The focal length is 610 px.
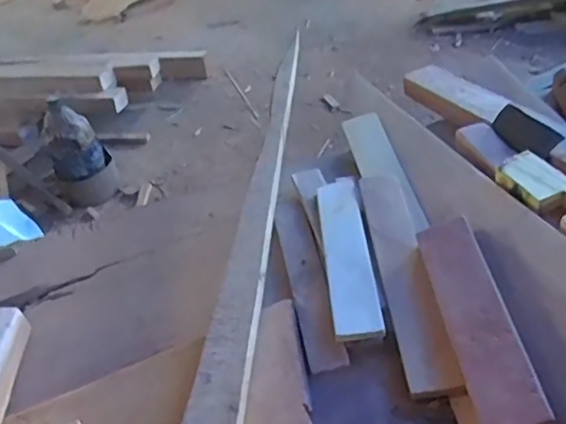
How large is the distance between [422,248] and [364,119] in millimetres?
288

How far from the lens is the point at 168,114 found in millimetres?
2448

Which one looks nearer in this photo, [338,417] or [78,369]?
[338,417]

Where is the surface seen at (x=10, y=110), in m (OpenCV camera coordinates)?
(-1.037, -0.387, 2.359)

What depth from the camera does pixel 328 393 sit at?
0.506 meters

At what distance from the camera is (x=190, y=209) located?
74.1 cm

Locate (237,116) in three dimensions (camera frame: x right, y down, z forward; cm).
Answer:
(-17.7, -37.4, 237.3)

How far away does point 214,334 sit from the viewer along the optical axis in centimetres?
52.3

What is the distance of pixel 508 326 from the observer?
1.543 feet

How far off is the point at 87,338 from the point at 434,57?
2350 millimetres

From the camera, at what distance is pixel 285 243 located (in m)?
0.660

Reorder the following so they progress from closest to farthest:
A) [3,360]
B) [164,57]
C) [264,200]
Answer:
[3,360] < [264,200] < [164,57]

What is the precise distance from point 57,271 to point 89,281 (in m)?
0.048

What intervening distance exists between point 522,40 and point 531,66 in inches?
5.16

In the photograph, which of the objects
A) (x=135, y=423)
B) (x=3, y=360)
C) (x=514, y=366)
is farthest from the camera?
(x=3, y=360)

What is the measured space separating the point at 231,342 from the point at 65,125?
155.2 centimetres

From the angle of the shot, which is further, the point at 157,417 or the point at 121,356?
the point at 121,356

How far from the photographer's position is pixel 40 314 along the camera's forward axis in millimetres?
644

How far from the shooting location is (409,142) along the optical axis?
72.2 centimetres

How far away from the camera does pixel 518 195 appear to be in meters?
0.576

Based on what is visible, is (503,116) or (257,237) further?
(503,116)

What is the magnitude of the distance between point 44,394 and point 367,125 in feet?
1.604

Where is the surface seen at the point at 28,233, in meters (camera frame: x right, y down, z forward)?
(-0.728, 0.062, 1.771)
